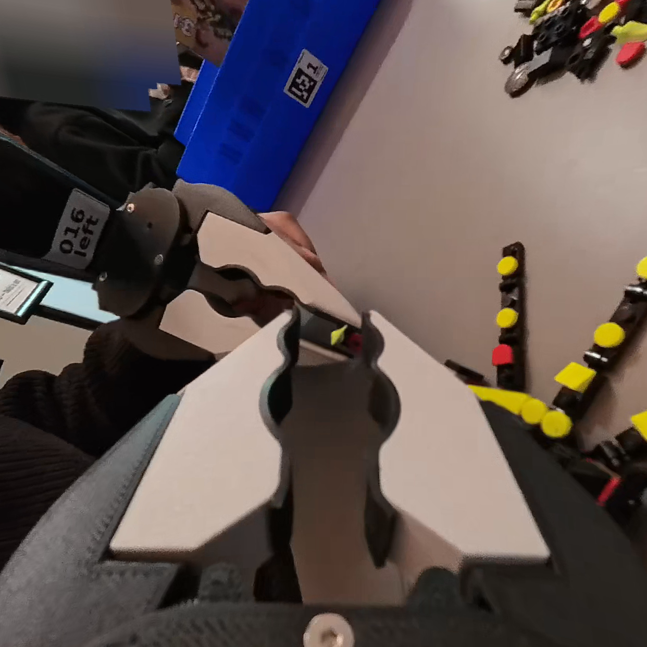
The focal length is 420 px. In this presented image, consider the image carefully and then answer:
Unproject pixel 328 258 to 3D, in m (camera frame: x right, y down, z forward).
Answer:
(0.005, -0.048, 0.329)

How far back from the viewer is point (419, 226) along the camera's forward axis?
0.25m

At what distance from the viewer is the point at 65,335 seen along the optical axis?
2.23 meters

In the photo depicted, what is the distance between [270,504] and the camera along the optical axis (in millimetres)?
69

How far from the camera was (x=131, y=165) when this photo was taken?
99.0cm

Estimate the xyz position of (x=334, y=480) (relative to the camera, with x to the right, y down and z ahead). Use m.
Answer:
(0.006, 0.090, 0.233)

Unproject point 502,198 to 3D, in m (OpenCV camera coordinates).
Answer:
(0.085, -0.058, 0.202)

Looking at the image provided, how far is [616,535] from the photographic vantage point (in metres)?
0.06

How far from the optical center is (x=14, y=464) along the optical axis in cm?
27.5

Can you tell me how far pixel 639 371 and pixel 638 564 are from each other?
0.294ft

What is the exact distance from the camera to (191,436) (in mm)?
83

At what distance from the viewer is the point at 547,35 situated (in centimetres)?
20.1

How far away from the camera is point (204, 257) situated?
21.1 centimetres
